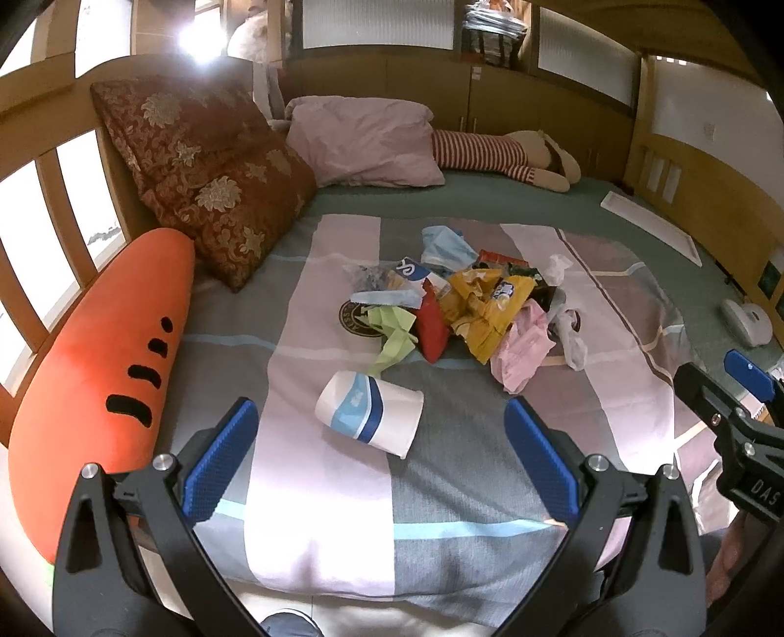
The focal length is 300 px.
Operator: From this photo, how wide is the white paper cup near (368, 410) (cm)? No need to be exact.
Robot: 8
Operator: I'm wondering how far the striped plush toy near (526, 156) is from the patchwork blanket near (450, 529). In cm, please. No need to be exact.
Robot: 118
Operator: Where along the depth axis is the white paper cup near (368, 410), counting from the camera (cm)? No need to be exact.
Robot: 24
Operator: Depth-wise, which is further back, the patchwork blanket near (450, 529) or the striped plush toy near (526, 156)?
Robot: striped plush toy
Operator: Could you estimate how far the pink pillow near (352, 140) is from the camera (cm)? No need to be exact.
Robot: 78
